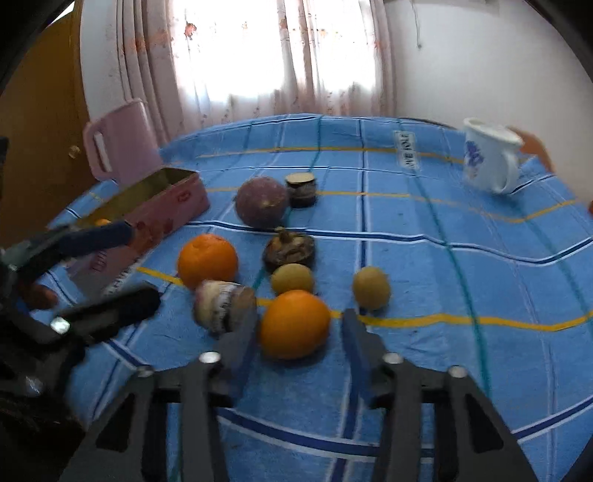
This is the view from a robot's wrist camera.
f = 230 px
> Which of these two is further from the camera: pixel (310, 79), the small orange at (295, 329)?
Pixel (310, 79)
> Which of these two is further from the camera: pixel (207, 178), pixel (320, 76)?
Pixel (320, 76)
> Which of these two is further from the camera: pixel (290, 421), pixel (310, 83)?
Pixel (310, 83)
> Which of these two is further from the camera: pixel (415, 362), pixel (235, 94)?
Pixel (235, 94)
